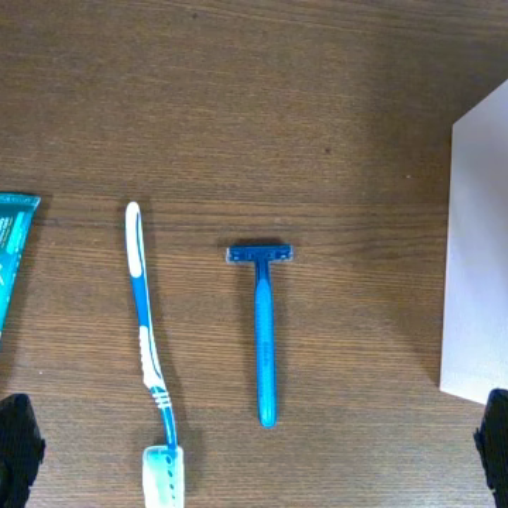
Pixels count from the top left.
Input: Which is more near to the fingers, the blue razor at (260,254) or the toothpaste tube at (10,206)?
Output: blue razor
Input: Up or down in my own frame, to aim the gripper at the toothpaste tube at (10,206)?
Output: down
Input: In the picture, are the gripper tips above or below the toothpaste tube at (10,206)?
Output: below
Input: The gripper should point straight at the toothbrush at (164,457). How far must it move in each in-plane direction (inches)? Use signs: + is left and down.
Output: [2.3, 6.1]
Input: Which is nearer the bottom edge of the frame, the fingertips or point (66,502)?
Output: point (66,502)
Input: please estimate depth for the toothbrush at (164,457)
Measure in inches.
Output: 10.7
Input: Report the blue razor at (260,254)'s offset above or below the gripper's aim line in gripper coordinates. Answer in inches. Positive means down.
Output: 2.3
